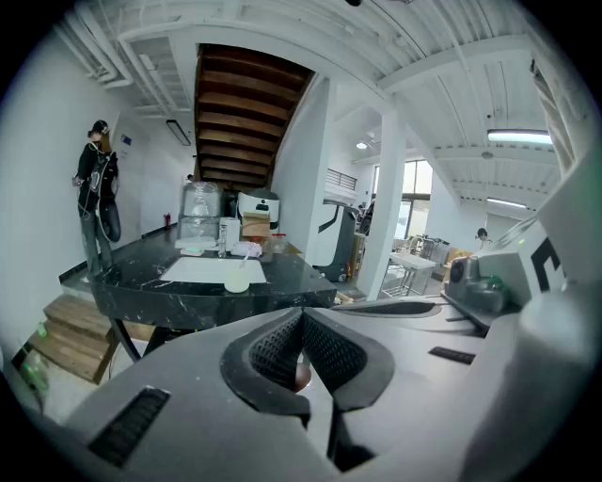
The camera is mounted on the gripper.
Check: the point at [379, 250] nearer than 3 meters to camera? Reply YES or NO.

YES

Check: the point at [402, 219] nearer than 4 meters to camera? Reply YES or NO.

NO

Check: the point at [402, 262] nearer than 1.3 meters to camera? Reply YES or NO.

NO

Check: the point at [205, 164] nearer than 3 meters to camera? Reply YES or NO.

YES

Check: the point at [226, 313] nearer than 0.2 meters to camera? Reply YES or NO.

NO

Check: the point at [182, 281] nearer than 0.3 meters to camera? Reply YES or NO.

NO

